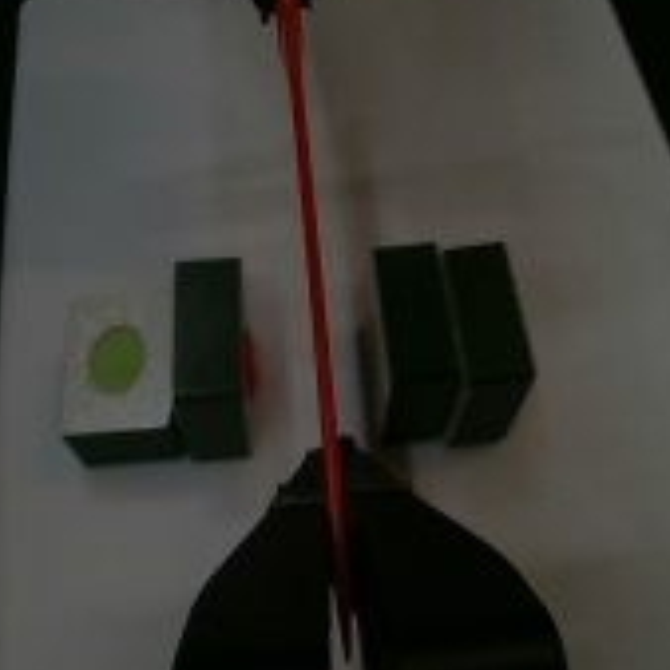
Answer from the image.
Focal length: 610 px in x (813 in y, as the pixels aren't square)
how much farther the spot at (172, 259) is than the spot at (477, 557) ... 14.6cm
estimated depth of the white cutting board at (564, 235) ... 24.2cm
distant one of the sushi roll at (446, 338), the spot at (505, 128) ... the spot at (505, 128)
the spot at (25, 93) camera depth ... 26.7cm
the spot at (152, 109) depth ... 26.4cm
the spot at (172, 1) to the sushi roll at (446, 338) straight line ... 19.4cm
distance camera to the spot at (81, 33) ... 28.1cm
